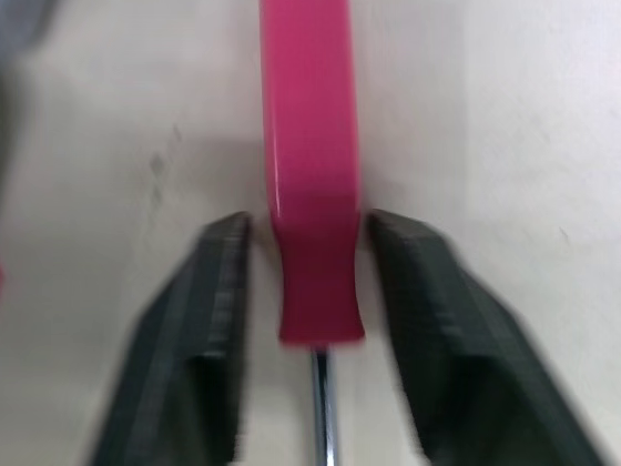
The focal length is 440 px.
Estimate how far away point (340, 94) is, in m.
0.097
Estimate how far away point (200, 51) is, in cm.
10.8
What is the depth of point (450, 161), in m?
0.104
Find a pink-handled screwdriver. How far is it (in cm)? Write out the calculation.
Pixel: (312, 133)
Opposite edges: (269, 208), (358, 204)
Size in the image = sqrt((358 - 269)^2 + (208 - 204)^2) = 89 px
True size: about 1.9 cm
Distance = focal length * true size / size in the image = 440 * 1.9 / 89 = 9.4 cm
